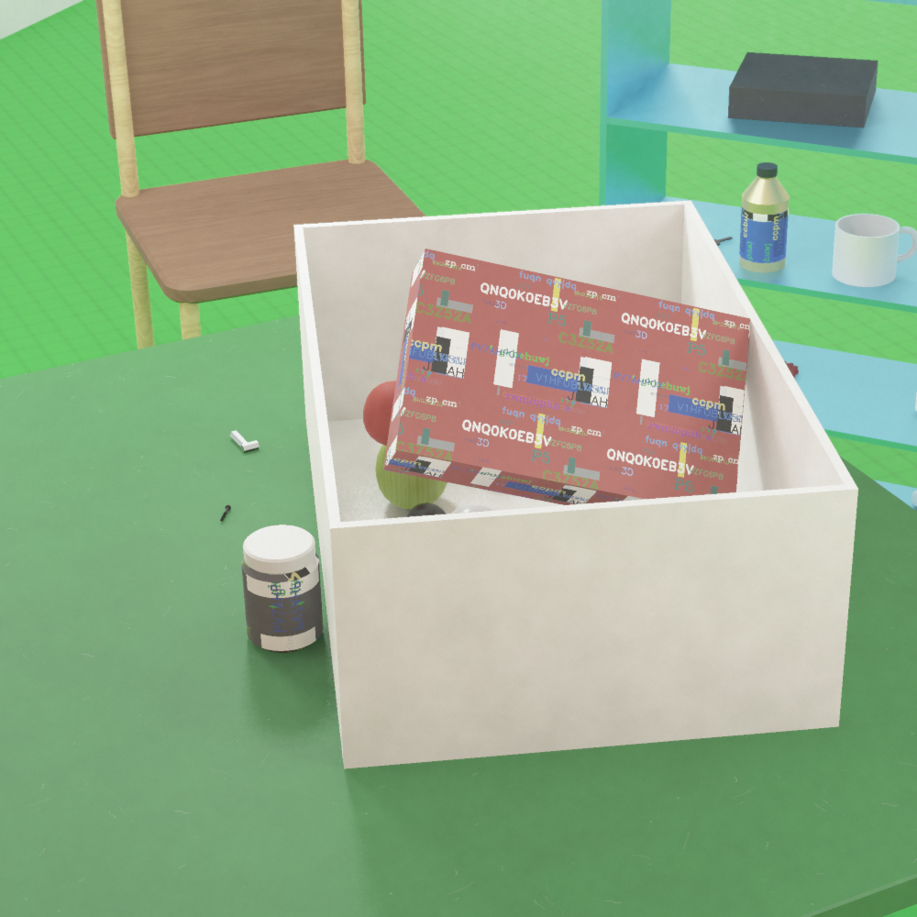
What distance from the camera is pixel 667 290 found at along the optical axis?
2.134 meters

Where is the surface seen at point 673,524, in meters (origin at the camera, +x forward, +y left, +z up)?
(1.571, -0.162, -0.050)

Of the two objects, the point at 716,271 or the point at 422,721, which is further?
the point at 716,271

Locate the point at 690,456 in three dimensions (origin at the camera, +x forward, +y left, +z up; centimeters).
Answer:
(179.0, -20.0, 0.2)

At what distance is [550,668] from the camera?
162.1 cm

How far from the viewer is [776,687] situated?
5.426 ft

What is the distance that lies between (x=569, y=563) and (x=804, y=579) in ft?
0.611

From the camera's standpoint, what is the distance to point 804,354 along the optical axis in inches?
129.70

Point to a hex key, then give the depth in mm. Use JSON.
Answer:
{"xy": [244, 443], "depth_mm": 2111}

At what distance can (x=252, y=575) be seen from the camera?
1757 millimetres

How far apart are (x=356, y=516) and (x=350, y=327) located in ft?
0.747

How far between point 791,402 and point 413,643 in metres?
0.385

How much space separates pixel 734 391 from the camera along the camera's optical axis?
5.967ft

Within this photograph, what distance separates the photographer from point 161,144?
4878 mm

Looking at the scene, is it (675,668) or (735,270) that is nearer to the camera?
(675,668)

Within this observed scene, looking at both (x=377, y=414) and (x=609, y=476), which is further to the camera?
(x=377, y=414)

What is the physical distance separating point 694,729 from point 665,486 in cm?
22.3

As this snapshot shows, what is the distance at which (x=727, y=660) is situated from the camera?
163.6 cm
